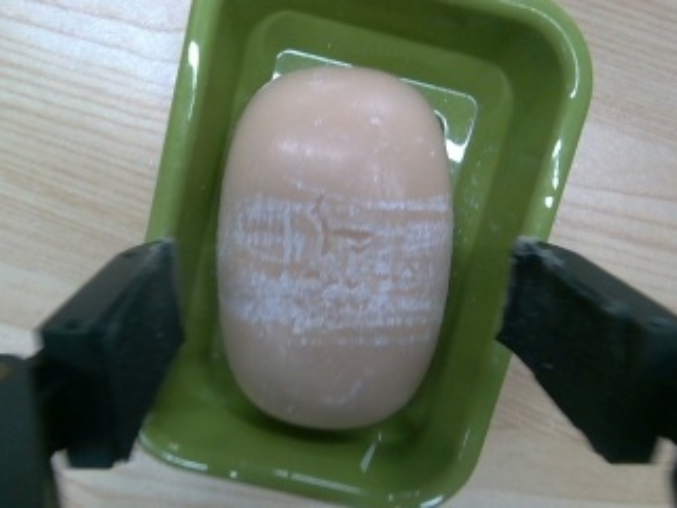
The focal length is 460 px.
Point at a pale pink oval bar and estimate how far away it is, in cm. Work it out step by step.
Position in the image: (335, 248)
Endpoints: (334, 66), (334, 428)
Apparent span = 428 − 66 = 362 px
Actual span ≈ 6.7 cm
Depth = focal length × actual span ÷ apparent span = 460 × 6.7 ÷ 362 = 8.5 cm
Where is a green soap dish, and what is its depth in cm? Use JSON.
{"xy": [527, 117], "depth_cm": 11.3}
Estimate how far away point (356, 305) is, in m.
0.08
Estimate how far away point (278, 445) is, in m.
0.12
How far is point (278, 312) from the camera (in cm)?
8.5
